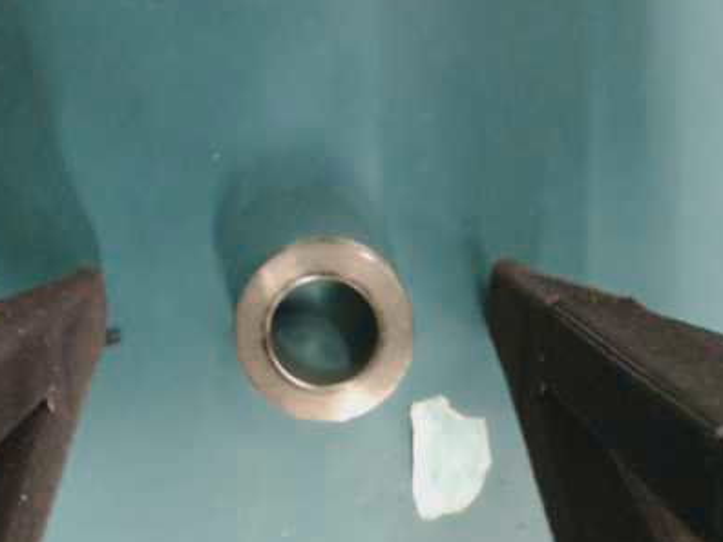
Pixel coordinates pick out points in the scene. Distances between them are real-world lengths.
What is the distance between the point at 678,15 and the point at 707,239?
0.098ft

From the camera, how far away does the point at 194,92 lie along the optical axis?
149mm

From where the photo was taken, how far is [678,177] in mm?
154

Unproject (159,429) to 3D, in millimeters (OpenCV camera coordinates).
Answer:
(-27, 21, 156)

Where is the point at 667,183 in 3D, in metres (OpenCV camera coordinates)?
(0.040, -0.012, 0.154)

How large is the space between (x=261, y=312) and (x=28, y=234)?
0.117 feet

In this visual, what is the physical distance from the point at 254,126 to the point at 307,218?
0.014m

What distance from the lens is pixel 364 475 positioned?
0.516ft

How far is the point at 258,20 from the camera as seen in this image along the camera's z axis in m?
0.148

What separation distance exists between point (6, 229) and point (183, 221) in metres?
0.023

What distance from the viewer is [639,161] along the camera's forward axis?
6.03 inches

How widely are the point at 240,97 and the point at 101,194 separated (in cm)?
2.2

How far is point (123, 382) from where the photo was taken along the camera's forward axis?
158 mm

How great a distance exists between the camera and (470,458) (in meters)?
0.158

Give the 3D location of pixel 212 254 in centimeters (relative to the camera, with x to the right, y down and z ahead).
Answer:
(-2.0, -0.2, 15.2)

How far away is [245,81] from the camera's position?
149 mm

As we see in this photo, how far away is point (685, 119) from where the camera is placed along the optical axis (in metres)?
0.153

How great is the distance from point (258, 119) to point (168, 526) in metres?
0.056
